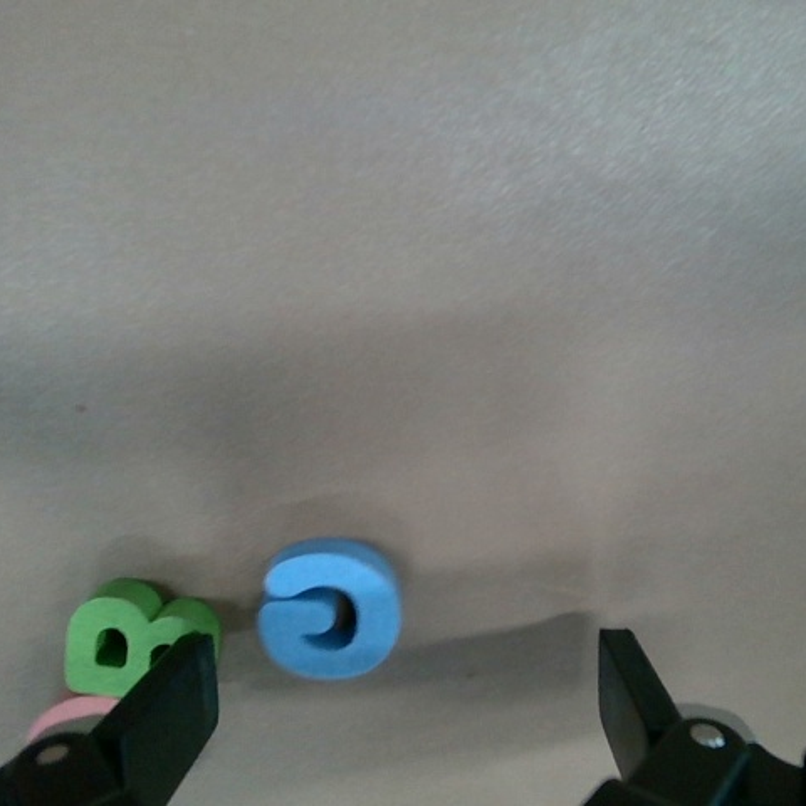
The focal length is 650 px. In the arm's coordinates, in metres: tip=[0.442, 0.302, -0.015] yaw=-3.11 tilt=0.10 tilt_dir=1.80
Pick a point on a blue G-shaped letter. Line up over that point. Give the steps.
Blue G-shaped letter: pixel (329, 625)
Going straight down, the gripper lands at: (407, 642)
Gap right in the picture ≈ -0.016 m
Gap up in the picture ≈ 0.014 m
Picture right, in the arm's axes = (cos(yaw), sin(yaw)) = (cos(-3.11), sin(-3.11)) = (-1.000, -0.032)
Picture up, in the arm's axes = (-sin(yaw), cos(yaw)) = (0.032, -1.000)
Move = gap right * picture right + gap up * picture up = -0.016 * (-1.000, -0.032) + 0.014 * (0.032, -1.000) = (0.016, -0.013) m
Goal = tip + move = (0.442, 0.302) + (0.016, -0.013) = (0.458, 0.289) m
Length of the move = sqrt(0.016^2 + (-0.013)^2) = 0.021 m
Lined up before the move (within 0.02 m)? 0.021 >= 0.02, so no
